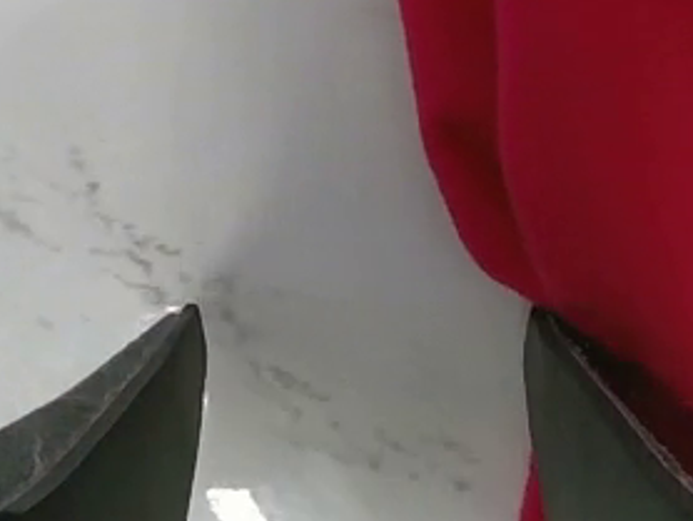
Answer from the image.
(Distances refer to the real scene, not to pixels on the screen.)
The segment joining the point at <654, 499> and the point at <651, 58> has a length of 6.6 cm.
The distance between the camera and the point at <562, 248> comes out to 13.3 cm.
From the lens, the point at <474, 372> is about 15.5 cm away.
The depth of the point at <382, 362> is 15.6 cm.
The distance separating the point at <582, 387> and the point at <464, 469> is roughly 5.0 cm.
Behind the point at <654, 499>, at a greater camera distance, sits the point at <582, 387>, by 3.0 cm.
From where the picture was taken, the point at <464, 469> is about 15.8 cm away.
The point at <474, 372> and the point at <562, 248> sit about 3.1 cm from each other.
